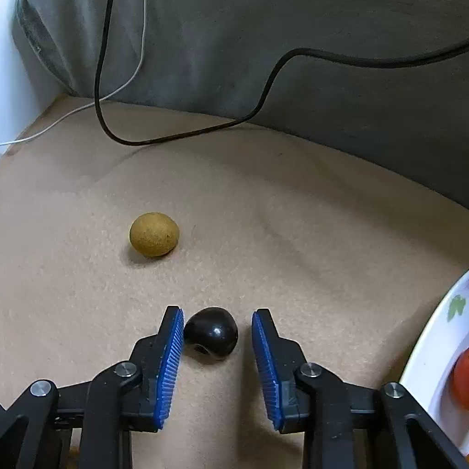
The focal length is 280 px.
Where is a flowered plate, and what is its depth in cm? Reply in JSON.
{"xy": [442, 345], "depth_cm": 8.1}
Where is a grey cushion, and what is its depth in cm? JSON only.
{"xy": [304, 24], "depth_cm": 11.2}
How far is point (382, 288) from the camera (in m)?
0.122
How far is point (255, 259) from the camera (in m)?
0.146
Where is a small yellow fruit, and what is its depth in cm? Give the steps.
Location: (154, 234)
Edge pixels: (137, 218), (171, 252)
Span in pixels = √((171 − 137)² + (252 − 218)²) = 48 px
Actual span ≈ 2.6 cm
Distance = focal length × actual span ÷ span in pixels = 280 × 2.6 ÷ 48 = 15.2 cm
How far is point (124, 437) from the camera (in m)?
0.053
